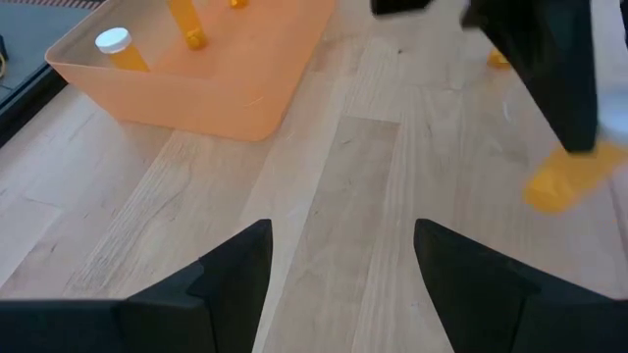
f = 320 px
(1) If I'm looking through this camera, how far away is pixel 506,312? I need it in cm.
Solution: Roughly 6.3cm from the viewpoint.
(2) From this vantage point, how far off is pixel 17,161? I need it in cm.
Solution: 27.6cm.
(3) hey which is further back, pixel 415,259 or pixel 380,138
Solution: Pixel 380,138 is the more distant one.
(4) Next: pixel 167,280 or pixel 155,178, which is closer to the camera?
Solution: Pretty sure it's pixel 167,280.
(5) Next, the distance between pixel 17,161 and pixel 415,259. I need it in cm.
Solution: I get 34.0cm.
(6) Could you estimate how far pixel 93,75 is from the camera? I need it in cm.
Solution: Approximately 23.4cm.
